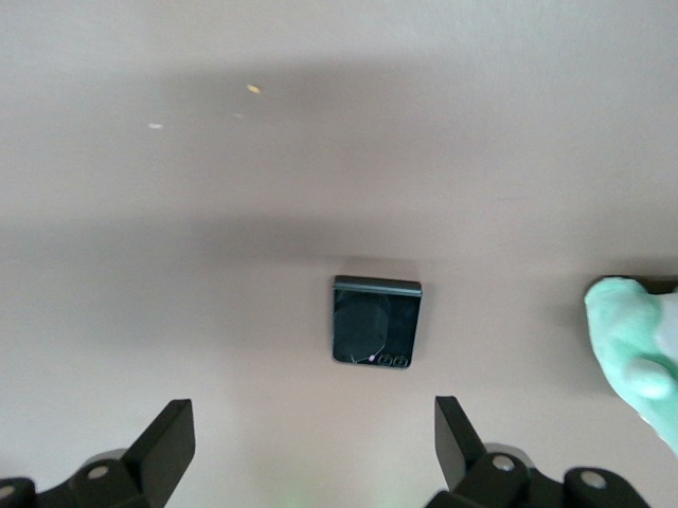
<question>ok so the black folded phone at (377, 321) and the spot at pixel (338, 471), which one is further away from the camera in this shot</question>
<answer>The spot at pixel (338, 471)</answer>
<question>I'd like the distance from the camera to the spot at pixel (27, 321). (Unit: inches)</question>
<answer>About 15.8 in</answer>
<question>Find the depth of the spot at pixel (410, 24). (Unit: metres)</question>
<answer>About 0.249 m</answer>
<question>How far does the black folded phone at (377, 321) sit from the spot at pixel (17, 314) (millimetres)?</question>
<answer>About 353 mm</answer>
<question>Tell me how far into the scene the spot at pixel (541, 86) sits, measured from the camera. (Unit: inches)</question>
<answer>About 10.1 in</answer>
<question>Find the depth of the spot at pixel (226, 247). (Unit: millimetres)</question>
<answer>About 337 mm</answer>
